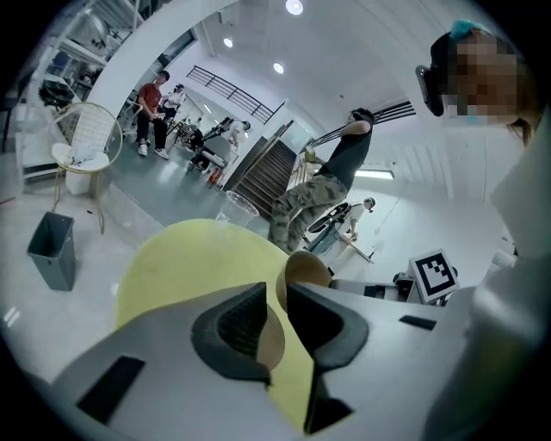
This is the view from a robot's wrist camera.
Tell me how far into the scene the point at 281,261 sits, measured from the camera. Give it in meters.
0.484 m.
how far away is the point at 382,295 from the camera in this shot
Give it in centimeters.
13.4 cm.
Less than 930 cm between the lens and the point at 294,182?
Yes.
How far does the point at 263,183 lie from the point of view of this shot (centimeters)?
333.0 cm.
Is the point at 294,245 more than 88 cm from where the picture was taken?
Yes.
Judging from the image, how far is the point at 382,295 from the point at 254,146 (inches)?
102.8 in.
